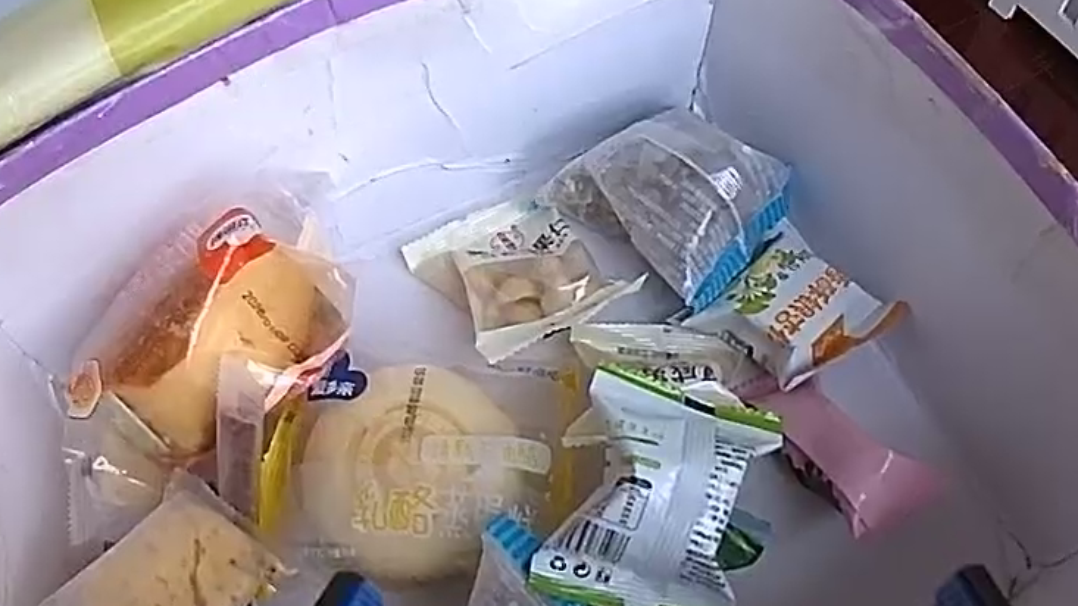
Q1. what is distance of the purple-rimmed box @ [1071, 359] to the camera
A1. In camera coordinates, the purple-rimmed box @ [1071, 359] has a depth of 10.0 inches.

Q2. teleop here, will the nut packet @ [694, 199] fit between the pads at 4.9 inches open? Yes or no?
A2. Yes

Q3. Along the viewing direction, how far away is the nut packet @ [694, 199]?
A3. The distance between the lens and the nut packet @ [694, 199] is 12.1 inches.

